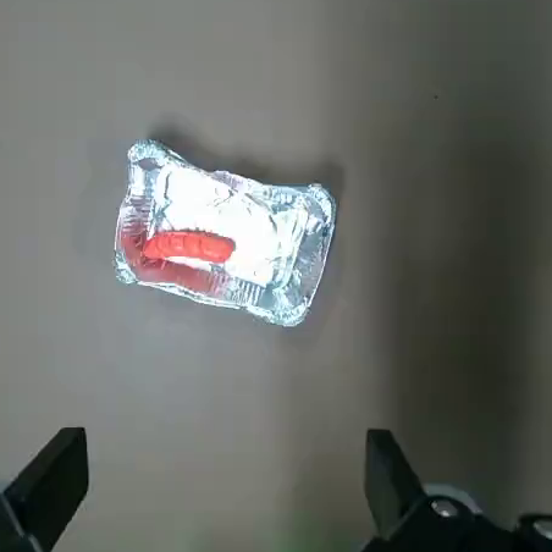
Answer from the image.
pos of the red-orange sausage relative to cam, x right, y down, z forward, in millimetres

-87, -40, 535

